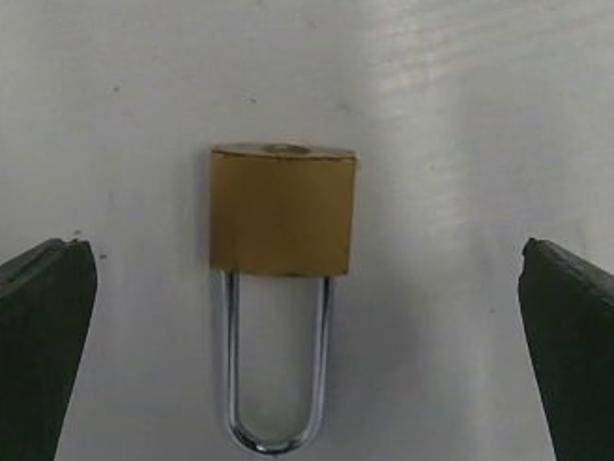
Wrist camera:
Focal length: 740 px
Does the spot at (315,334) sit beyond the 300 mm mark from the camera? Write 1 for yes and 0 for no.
0

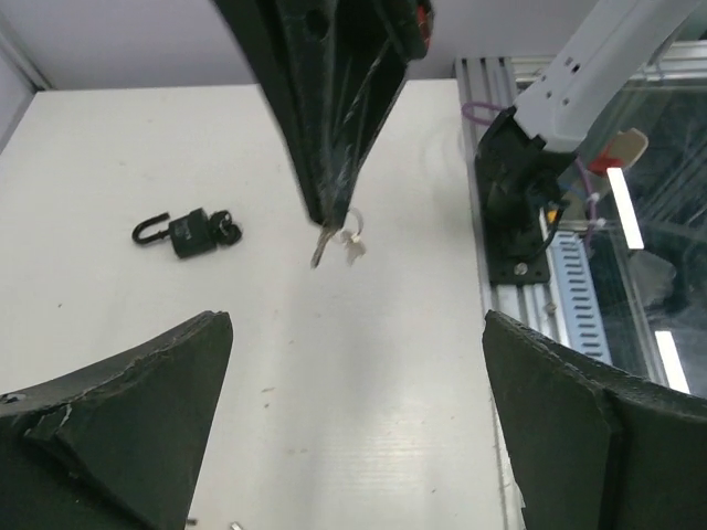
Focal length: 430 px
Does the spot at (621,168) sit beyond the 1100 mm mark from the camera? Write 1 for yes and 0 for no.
0

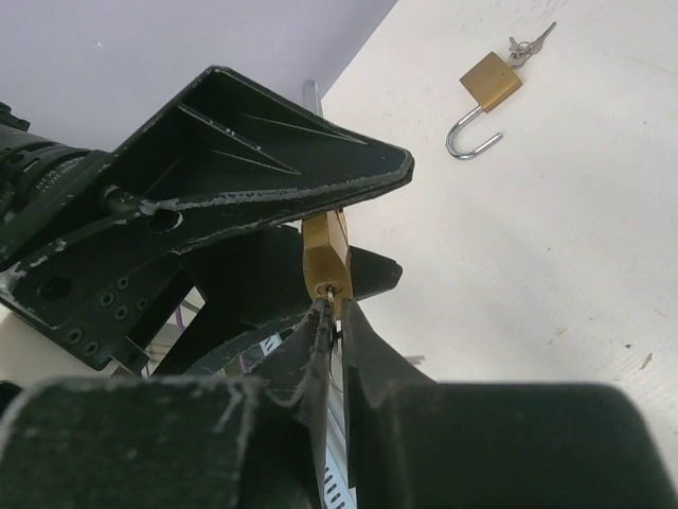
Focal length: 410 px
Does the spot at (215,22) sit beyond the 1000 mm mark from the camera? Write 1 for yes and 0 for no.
0

